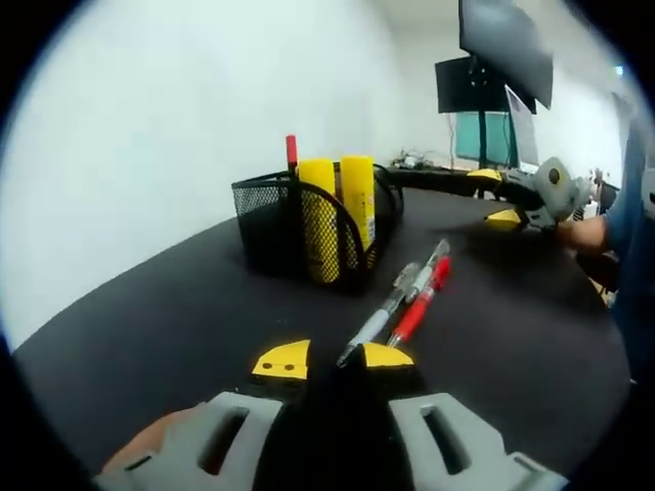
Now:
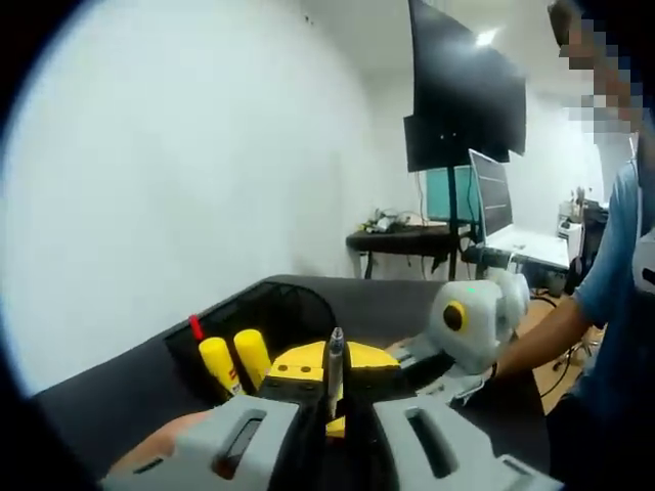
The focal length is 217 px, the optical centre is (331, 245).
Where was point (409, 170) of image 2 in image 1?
[440, 111]
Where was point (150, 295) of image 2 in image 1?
[190, 190]
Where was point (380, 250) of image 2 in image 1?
[409, 184]
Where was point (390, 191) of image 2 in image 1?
[415, 137]
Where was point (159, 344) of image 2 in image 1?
[195, 241]
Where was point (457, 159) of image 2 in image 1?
[488, 105]
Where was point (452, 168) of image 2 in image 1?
[483, 112]
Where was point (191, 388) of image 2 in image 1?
[246, 265]
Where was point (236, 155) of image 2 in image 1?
[283, 71]
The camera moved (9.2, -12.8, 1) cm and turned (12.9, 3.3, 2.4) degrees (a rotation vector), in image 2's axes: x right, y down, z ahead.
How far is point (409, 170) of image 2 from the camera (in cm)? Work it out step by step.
Match in image 1: (440, 111)
Lens distortion: too large to triangulate
Estimated depth ≈ 113.0 cm
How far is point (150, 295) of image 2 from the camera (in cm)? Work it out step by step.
Match in image 1: (190, 190)
Lens distortion: too large to triangulate
Estimated depth ≈ 34.4 cm
